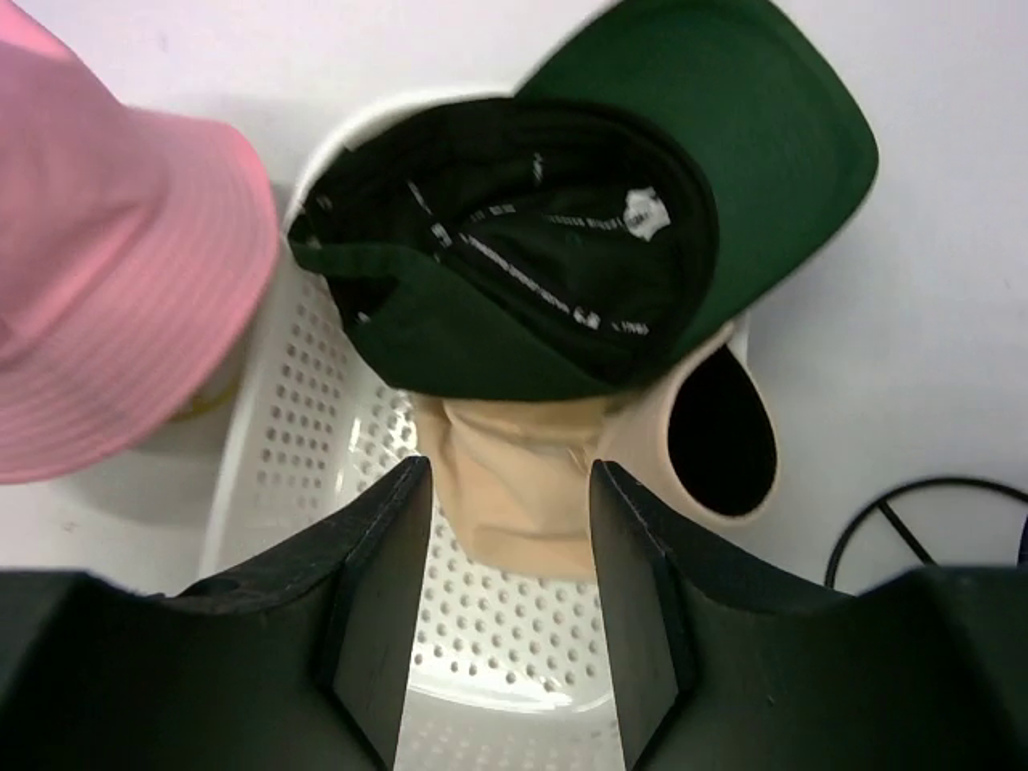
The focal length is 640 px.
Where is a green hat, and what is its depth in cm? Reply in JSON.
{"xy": [540, 244], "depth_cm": 32.6}
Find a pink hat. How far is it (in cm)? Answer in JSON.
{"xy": [140, 228], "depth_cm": 27.9}
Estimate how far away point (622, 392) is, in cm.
29.1
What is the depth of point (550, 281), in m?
0.325
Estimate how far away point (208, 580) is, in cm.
7.9
